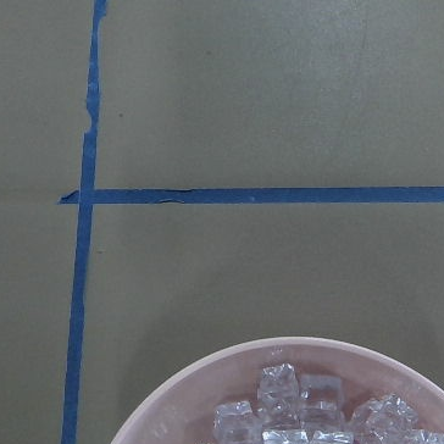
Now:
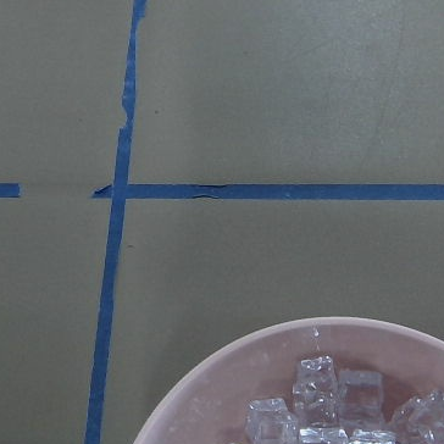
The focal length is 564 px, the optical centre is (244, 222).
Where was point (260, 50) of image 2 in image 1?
[223, 50]
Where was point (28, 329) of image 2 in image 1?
[2, 336]
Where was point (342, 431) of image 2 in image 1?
[303, 433]
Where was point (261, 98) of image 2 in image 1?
[225, 100]
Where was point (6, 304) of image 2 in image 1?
out of view
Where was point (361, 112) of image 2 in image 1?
[324, 114]
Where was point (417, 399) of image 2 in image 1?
[374, 401]
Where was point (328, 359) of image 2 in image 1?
[290, 366]
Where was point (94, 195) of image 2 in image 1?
[61, 201]
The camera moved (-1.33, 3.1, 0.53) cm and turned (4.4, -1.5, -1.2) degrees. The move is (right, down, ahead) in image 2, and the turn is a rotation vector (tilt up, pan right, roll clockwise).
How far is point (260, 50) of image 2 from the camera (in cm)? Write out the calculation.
Match in image 1: (223, 50)
Lens distortion: small
With the camera's turn undone = (223, 50) rotated by (-4.4, 1.5, 1.2) degrees = (241, 96)
Parallax in y = 96 − 50 = 46 px
Pixels from centre = 96 − 222 = -126 px
Depth = (focal length × move down − pixels from centre × move ahead) / parallax = (564 × 3.1 − (-126) × 0.53) / 46 = (1748.4 − (-66.78)) / 46 = 1815.18 / 46 = 39.5 cm
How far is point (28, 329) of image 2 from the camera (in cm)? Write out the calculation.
Match in image 1: (2, 336)
Lens distortion: small
With the camera's turn undone = (2, 336) rotated by (-4.4, 1.5, 1.2) degrees = (12, 375)
Parallax in y = 375 − 329 = 46 px
Pixels from centre = 375 − 222 = 153 px
Depth = (focal length × move down − pixels from centre × move ahead) / parallax = (564 × 3.1 − 153 × 0.53) / 46 = (1748.4 − 81.09) / 46 = 1667.31 / 46 = 36.2 cm
